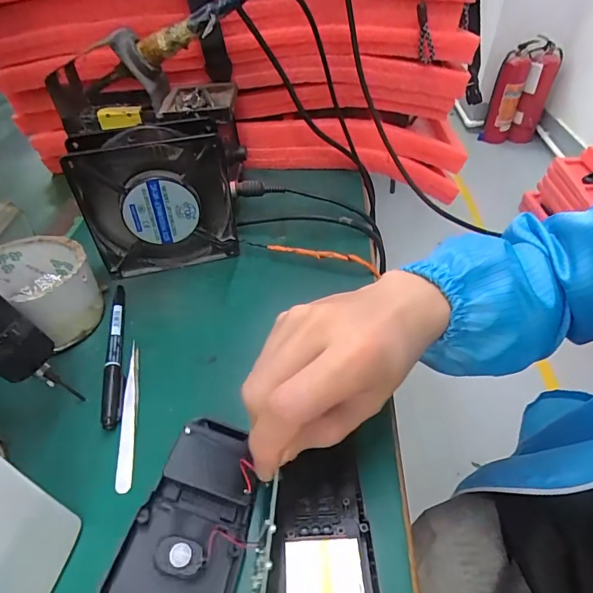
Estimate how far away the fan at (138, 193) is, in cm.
36.3
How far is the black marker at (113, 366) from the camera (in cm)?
31.7
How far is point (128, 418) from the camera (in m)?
0.28
